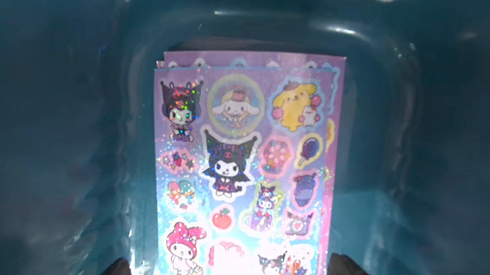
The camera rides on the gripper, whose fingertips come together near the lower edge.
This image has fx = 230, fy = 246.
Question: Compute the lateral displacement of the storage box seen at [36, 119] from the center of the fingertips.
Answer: left 6.4cm

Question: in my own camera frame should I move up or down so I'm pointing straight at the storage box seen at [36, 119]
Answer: up

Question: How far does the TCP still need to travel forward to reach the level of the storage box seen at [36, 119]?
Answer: 0.6cm

